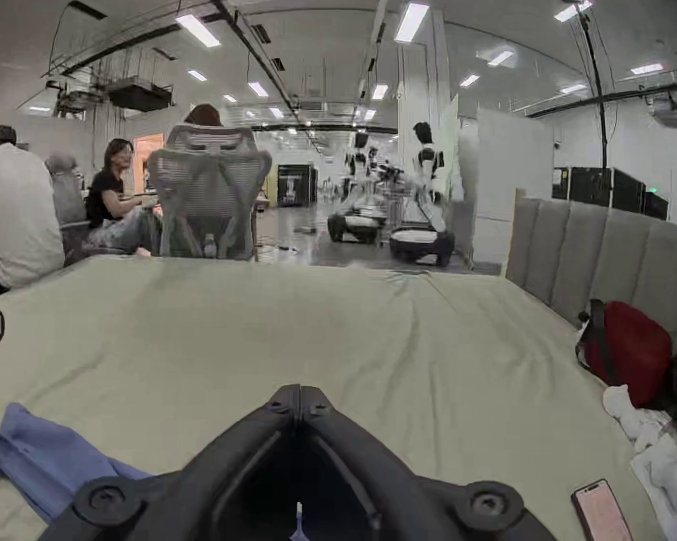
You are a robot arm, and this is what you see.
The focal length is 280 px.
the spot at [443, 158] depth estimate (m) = 2.65
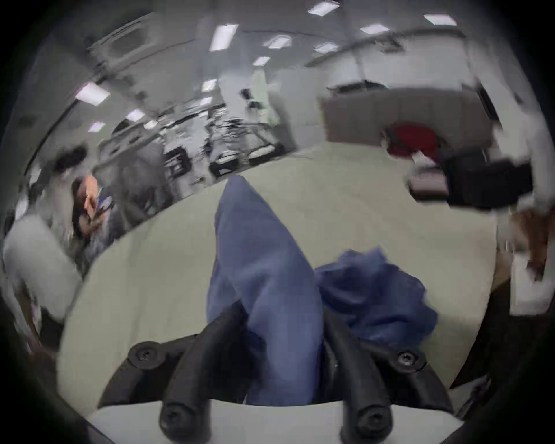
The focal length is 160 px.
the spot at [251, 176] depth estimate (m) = 0.84
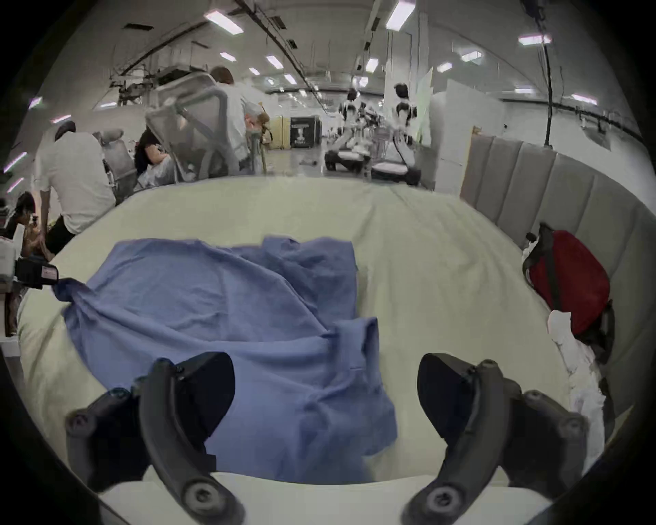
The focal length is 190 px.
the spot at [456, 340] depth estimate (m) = 0.21
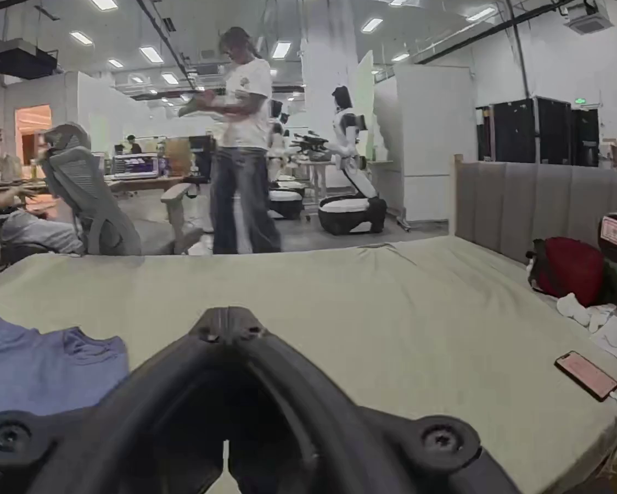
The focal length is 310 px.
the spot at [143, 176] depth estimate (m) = 1.88
